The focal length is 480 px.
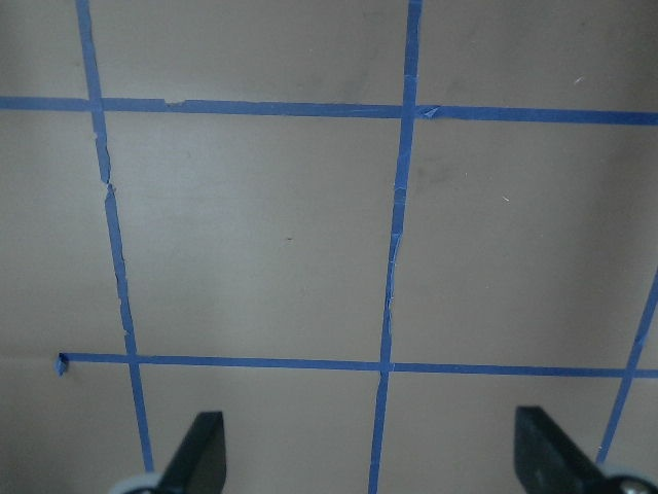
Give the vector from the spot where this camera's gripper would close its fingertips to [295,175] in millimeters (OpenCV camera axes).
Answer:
(-41, -117, 229)

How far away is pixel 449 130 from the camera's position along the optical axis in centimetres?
37.4

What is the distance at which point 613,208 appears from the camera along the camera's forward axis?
39.5 centimetres

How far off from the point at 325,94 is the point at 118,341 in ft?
0.975

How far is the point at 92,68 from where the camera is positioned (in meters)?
0.360

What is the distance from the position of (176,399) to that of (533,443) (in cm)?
41.6

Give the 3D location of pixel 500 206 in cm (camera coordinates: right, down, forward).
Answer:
(14.1, -3.5, 39.6)

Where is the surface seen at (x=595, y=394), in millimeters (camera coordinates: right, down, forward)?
(260, 143, 467)

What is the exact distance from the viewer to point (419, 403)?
474 mm

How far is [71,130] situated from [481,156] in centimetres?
32.6

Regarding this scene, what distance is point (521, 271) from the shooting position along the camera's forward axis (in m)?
0.418

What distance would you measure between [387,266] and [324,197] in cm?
8.3

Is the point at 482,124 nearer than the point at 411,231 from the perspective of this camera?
Yes

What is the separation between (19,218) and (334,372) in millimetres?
311

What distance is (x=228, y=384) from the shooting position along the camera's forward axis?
18.46 inches

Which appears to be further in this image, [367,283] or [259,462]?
[259,462]

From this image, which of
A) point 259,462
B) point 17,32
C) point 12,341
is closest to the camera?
point 17,32

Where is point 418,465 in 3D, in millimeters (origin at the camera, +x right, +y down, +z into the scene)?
(93, 230, 506)

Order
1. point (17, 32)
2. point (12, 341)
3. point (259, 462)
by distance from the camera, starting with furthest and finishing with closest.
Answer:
point (259, 462) → point (12, 341) → point (17, 32)

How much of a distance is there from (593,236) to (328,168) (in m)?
0.232

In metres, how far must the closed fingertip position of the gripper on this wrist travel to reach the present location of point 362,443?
0.364

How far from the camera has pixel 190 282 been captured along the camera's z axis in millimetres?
427

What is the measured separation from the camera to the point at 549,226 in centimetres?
40.2

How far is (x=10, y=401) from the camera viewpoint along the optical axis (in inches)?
18.95

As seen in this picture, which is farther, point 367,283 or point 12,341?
point 12,341

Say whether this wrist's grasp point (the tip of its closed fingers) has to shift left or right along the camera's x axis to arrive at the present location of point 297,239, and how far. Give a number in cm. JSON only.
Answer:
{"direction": "left", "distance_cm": 4.1}

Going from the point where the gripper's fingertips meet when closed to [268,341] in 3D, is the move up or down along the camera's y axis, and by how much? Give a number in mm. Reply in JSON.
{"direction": "down", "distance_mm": 29}
